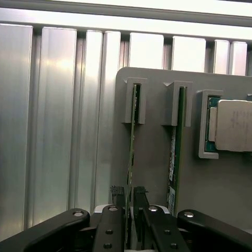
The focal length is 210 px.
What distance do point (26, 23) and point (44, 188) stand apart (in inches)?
5.89

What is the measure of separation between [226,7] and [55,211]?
247mm

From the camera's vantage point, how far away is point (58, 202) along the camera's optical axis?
0.185 meters

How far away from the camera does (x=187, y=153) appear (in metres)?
0.185

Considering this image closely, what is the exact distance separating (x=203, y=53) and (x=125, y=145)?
112 millimetres

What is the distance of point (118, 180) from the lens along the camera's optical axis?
0.601 ft

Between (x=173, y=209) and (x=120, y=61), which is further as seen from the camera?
(x=120, y=61)

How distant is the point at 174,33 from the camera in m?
0.192

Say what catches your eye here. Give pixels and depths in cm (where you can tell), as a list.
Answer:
- grey rack (154, 168): 18.4 cm
- ram (131, 142)
- tabletop (52, 136): 18.5 cm

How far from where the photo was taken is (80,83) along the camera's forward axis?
7.38 inches

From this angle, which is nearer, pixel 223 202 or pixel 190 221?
pixel 190 221

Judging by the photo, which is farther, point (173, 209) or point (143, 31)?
point (143, 31)

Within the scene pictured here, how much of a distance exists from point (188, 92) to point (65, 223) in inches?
4.95

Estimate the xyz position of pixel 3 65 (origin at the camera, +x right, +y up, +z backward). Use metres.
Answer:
(-0.109, 0.054, -0.180)

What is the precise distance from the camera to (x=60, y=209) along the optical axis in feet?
0.607

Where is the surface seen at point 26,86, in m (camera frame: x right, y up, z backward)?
(-0.089, 0.035, -0.182)

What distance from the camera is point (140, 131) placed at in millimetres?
183

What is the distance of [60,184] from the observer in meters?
0.185
